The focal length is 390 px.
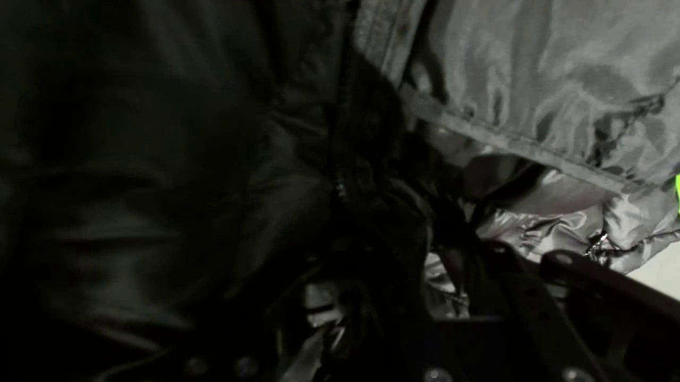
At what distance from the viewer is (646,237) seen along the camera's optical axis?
0.772ft

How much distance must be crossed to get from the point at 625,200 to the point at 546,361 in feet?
0.636

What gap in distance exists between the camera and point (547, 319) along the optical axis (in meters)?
0.087

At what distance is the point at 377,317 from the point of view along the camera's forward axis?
87 mm

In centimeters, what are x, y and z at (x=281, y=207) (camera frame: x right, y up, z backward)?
(-1.8, -0.5, -11.9)

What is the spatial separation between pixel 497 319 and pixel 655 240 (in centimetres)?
21.1

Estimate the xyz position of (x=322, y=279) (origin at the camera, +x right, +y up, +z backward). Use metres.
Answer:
(-0.005, -0.025, -0.111)

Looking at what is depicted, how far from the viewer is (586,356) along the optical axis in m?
0.074

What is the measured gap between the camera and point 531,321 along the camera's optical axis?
8.7 cm

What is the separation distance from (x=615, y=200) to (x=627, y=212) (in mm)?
12

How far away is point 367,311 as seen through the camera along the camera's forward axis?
0.089 m

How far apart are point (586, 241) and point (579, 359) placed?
0.606 feet

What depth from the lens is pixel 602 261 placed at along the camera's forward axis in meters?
0.237

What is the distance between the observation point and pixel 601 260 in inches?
9.31

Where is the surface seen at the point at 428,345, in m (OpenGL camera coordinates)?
(0.017, -0.030, -0.076)

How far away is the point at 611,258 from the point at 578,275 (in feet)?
0.503

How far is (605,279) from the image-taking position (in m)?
0.115
